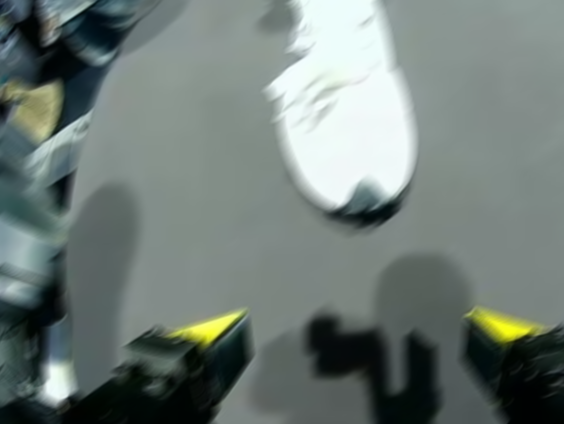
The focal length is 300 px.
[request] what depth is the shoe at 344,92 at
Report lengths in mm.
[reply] 200 mm
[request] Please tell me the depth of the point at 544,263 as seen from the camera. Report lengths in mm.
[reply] 173 mm
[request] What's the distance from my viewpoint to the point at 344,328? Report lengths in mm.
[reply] 207 mm
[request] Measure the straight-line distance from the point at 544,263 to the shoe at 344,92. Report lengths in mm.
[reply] 211 mm
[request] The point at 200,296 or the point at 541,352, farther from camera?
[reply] the point at 200,296
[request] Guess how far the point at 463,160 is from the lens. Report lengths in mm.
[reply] 225 mm
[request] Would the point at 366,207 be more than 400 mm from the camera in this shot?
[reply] nope
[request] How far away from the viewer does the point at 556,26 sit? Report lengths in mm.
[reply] 249 mm
